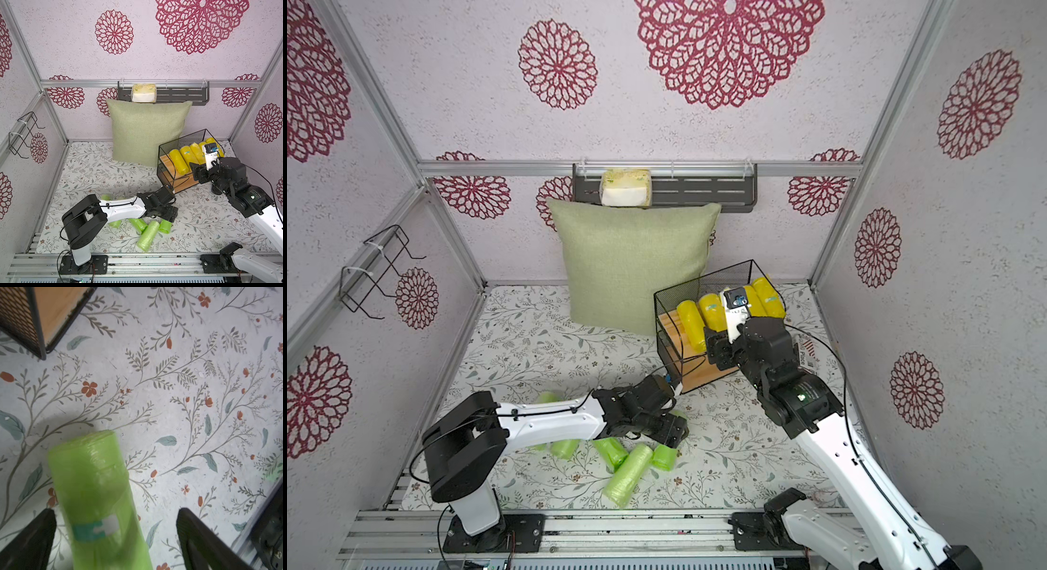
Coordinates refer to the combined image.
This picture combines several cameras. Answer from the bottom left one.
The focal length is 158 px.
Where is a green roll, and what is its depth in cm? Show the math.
Pixel: (91, 483)
Edge pixels: (62, 516), (133, 498)
Size in the image = sqrt((133 - 62)^2 + (516 - 498)^2) = 73 px
Actual size: about 4.6 cm
Distance from the camera = focal length * actual size / size in the image = 158 * 4.6 / 73 = 10.0 cm
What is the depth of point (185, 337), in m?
0.181
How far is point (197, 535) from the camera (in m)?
0.075
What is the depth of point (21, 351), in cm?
12.3
